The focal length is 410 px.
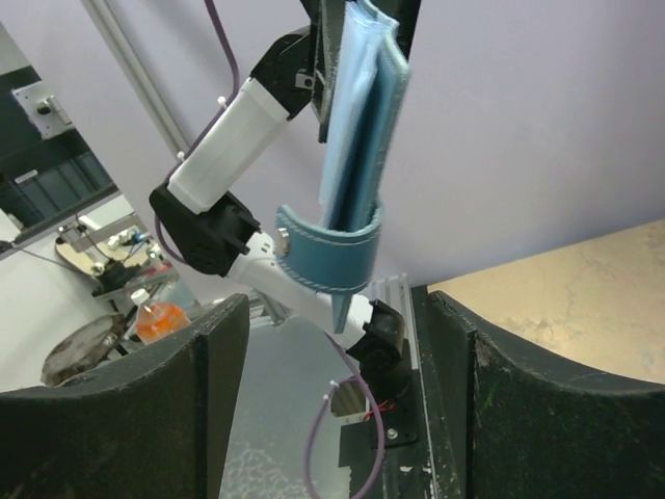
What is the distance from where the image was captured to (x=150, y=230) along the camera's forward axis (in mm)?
983

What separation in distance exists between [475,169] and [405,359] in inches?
14.14

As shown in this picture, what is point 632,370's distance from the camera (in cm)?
52.0

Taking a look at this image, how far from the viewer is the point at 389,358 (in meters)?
0.561

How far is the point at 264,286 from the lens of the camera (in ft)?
1.741

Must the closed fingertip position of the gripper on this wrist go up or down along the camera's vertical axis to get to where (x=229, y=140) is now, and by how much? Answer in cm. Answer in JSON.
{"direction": "up", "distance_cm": 13.5}

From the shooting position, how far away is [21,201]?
8.926 ft

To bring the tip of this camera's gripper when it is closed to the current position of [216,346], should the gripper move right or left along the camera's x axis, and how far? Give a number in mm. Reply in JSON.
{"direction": "left", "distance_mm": 31}

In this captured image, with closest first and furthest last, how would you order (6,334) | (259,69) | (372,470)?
(259,69), (372,470), (6,334)

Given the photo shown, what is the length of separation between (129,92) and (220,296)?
0.583 meters

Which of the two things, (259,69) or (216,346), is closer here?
(216,346)

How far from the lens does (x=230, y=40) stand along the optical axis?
2.114 feet

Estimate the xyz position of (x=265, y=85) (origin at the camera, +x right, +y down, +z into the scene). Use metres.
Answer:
(-0.069, -0.158, 0.380)

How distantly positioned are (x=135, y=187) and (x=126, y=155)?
85mm

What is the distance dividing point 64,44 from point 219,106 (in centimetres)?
42.2

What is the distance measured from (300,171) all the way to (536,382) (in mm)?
731

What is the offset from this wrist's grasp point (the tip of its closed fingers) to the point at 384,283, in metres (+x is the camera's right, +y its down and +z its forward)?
(0.099, 0.045, 0.733)

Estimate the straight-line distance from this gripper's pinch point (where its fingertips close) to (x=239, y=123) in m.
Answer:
0.316

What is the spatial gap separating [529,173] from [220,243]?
0.553m

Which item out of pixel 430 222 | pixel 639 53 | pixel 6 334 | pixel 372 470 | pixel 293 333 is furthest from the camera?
pixel 6 334

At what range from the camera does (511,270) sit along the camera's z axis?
772mm

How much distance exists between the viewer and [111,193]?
1135 millimetres

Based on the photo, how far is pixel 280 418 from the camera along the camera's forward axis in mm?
681

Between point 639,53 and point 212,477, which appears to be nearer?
point 212,477

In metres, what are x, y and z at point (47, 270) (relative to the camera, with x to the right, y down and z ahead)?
(-1.904, 0.103, 2.627)

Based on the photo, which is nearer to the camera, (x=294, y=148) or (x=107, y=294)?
(x=294, y=148)

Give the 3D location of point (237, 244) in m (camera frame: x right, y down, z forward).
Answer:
(-0.125, -0.013, 0.502)
